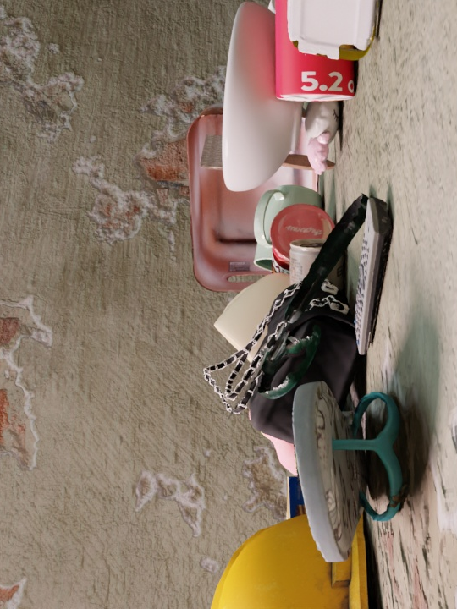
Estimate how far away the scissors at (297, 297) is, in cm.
52.5
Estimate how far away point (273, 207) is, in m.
0.950
